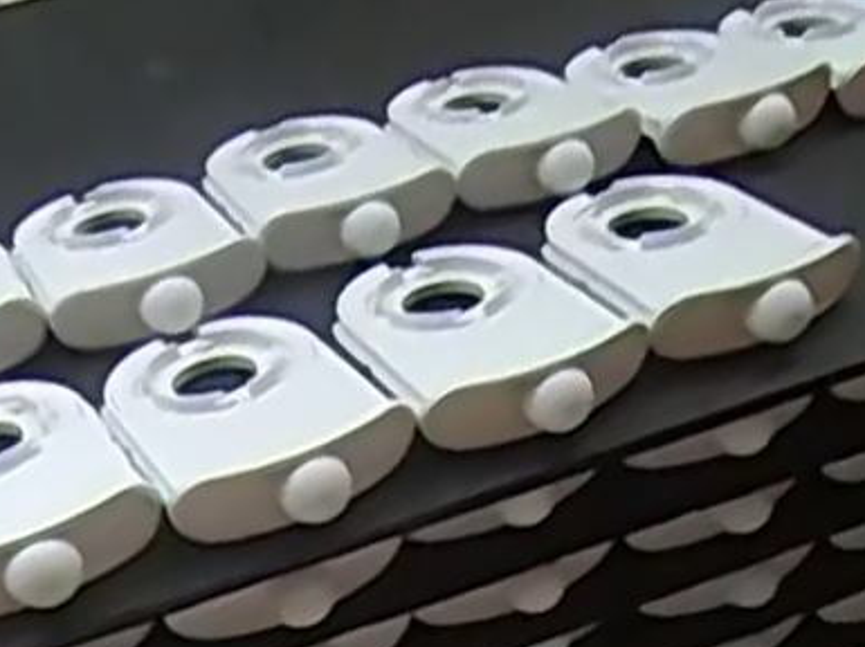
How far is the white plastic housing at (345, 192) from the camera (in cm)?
43.1
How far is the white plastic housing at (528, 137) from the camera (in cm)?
44.8
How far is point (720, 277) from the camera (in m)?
0.37
